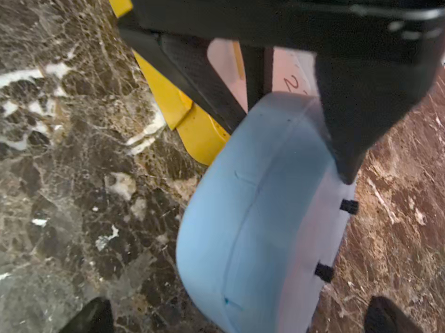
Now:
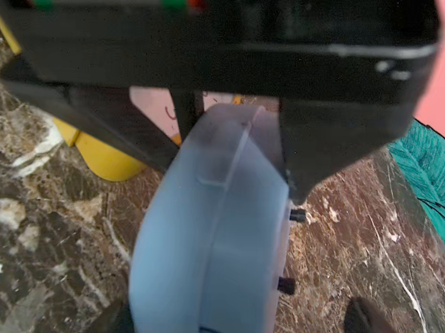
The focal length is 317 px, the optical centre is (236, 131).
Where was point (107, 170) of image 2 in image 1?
[201, 154]
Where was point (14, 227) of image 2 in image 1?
[127, 198]
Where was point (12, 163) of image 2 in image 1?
[126, 142]
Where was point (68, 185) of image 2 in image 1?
[169, 164]
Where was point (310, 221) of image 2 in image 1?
[394, 221]
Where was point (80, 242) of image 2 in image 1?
[178, 217]
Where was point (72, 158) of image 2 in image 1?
[173, 140]
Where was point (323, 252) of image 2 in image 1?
[406, 255]
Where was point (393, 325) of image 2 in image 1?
out of view
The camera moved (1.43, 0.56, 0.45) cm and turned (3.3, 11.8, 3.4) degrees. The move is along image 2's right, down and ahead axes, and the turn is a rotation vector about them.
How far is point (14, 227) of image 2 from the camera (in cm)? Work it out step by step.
Same point in image 1: (127, 198)
Lens distortion: small, but non-square pixels can throw off triangulation
Depth by eye ~ 14.8 cm
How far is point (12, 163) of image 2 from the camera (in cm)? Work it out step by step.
Same point in image 1: (126, 142)
Lens distortion: small
With the camera's turn undone = (126, 142) rotated by (-3.3, -11.8, -3.4) degrees = (47, 172)
Parallax in x = 47 - 12 = 35 px
Pixels from centre = 47 - 236 = -189 px
Depth = (focal length * move right - pixels from centre * move ahead) / parallax = (317 * 1.43 - (-189) * 0.45) / 35 = (453.31 - (-85.05)) / 35 = 538.36 / 35 = 15.4 cm
